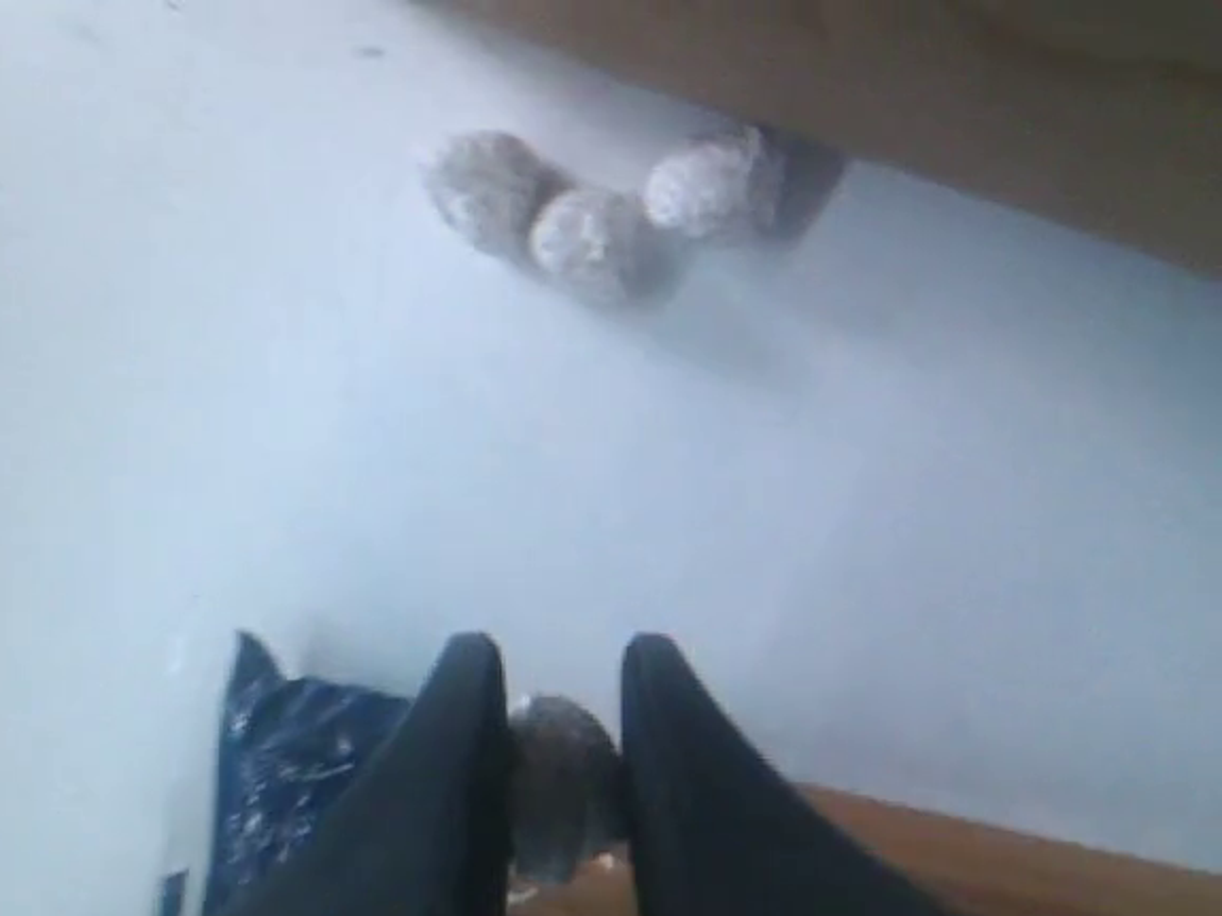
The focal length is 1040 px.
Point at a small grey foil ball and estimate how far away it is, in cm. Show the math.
Position in the image: (715, 190)
Endpoints: (647, 183), (781, 183)
Apparent span = 781 - 647 = 134 px
Real span ≈ 1.9 cm
Depth = focal length * real span / apparent span = 1040 * 1.9 / 134 = 14.7 cm
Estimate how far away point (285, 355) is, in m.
0.172
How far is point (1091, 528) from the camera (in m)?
0.140
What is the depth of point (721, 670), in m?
0.153
